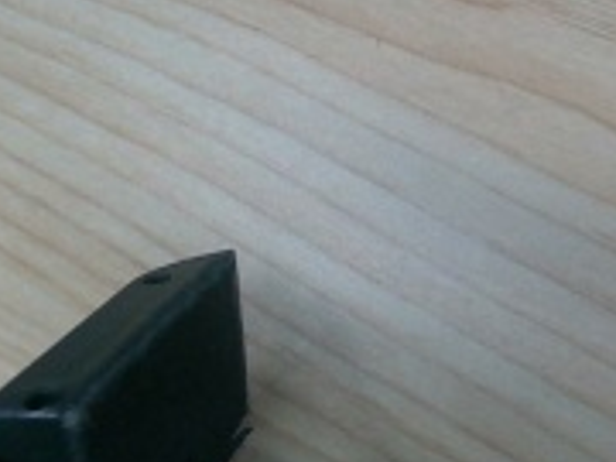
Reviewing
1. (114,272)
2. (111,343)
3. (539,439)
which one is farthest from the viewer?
(114,272)

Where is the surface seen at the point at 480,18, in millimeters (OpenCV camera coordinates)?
(31, -39, 134)

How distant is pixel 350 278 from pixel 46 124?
0.199 ft

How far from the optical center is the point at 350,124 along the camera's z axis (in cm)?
12.7

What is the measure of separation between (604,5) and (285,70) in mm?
59

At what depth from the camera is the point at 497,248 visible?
0.11m

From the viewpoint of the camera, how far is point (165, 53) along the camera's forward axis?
14.1cm

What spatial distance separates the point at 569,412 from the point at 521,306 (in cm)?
1.7

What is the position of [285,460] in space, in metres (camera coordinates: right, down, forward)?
(-0.003, 0.031, 0.101)

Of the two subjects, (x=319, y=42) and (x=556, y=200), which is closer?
(x=556, y=200)

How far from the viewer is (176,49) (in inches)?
5.58

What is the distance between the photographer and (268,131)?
0.13m

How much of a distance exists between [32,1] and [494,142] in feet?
0.30

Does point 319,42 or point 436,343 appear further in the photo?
point 319,42

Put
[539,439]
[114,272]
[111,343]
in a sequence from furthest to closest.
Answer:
[114,272] > [539,439] > [111,343]

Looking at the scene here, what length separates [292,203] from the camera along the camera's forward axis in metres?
0.12

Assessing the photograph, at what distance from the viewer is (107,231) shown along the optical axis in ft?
0.41

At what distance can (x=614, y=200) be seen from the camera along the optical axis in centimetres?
11.1

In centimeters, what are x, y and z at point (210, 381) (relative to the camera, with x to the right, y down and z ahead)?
(-1.0, 1.6, 8.4)

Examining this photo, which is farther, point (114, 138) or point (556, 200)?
point (114, 138)

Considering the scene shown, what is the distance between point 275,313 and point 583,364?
4.5 cm

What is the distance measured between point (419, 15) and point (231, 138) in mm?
41

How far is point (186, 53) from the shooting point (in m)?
0.14
